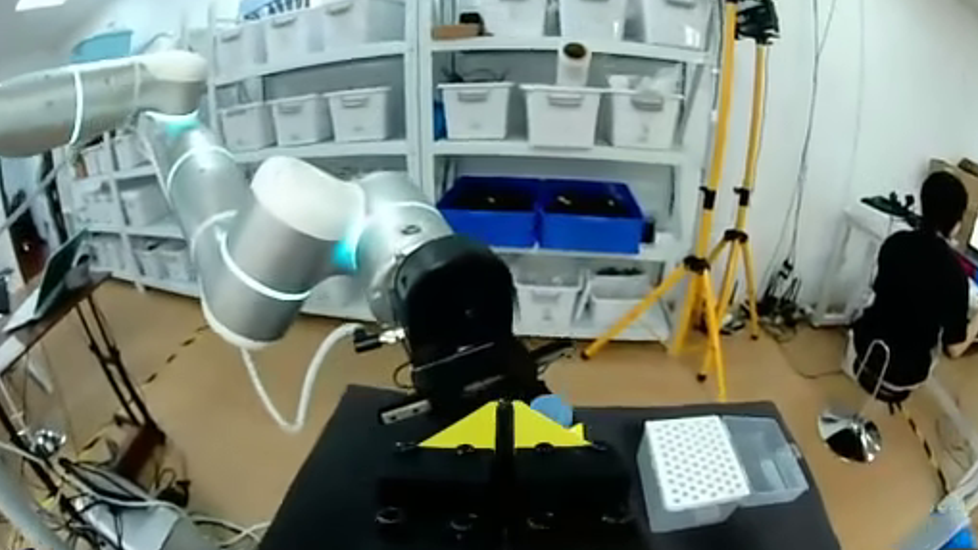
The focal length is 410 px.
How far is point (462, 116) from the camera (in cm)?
153.5
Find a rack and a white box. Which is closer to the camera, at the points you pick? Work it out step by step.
Rack: at (331, 70), depth ≈ 190.1 cm
White box: at (475, 106), depth ≈ 150.9 cm
Compare the depths: 150.9 < 190.1
Answer: white box
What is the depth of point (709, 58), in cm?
127.4
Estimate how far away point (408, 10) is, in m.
1.350
